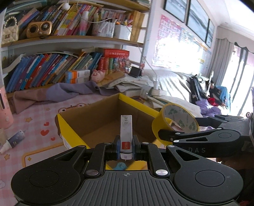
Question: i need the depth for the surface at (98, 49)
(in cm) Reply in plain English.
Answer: I'd estimate 78.7 centimeters.

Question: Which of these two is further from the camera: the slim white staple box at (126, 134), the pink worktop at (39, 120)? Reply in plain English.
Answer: I'd go with the pink worktop.

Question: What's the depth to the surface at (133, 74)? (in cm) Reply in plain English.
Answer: That's 80.3 centimeters.

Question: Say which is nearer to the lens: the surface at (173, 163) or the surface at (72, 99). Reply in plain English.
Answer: The closer one is the surface at (173, 163).

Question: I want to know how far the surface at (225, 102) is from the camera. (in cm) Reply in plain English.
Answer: 206.6 centimeters from the camera.

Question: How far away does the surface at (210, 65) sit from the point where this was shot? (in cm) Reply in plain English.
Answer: The surface at (210, 65) sits about 270.3 centimeters away.

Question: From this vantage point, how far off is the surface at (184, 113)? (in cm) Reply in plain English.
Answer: It's about 23.1 centimeters away.

